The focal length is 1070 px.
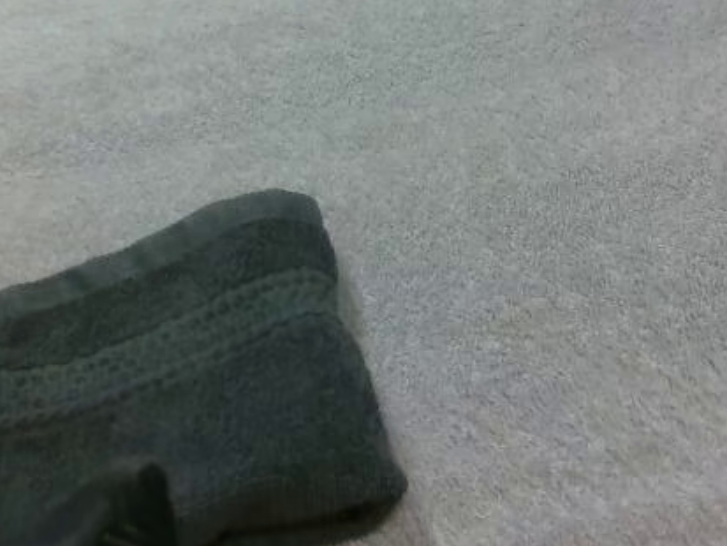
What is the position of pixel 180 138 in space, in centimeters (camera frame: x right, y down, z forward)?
(-8.0, -5.9, 47.8)

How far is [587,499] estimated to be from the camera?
0.333m

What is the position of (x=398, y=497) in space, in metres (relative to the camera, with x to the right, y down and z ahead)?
(0.011, 0.071, 0.343)

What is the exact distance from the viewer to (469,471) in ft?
1.137

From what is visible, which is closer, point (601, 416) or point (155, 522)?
point (155, 522)

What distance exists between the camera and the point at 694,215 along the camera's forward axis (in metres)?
0.403

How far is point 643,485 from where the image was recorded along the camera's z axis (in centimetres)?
33.3

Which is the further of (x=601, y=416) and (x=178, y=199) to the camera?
(x=178, y=199)

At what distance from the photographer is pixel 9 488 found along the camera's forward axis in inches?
13.93

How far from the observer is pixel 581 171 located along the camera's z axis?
16.81 inches

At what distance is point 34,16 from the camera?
1.829 feet

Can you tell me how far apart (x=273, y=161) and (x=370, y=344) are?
0.111 m

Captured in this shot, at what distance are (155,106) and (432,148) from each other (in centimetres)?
13.3

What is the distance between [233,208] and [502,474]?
0.144 meters

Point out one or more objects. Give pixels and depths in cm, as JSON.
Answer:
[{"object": "folded towel", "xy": [164, 381], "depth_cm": 36.7}]

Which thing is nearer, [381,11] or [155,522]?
[155,522]

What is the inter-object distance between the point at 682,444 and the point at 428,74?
0.214 meters

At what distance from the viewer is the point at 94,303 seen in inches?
15.62
